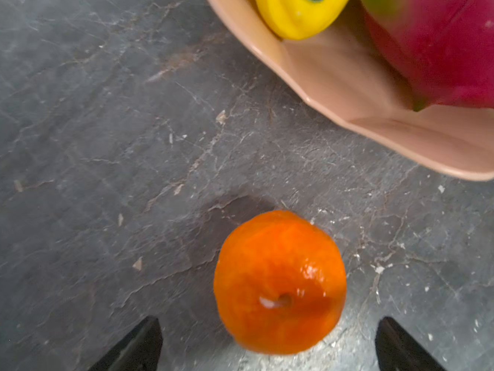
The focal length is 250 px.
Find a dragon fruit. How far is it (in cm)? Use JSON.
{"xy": [486, 41], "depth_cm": 9.2}
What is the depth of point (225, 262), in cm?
10.9
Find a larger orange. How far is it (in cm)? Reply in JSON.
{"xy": [280, 276], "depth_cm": 9.9}
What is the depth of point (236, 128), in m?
0.148
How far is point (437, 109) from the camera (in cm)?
13.3
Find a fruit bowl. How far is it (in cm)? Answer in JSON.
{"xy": [332, 67], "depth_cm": 13.4}
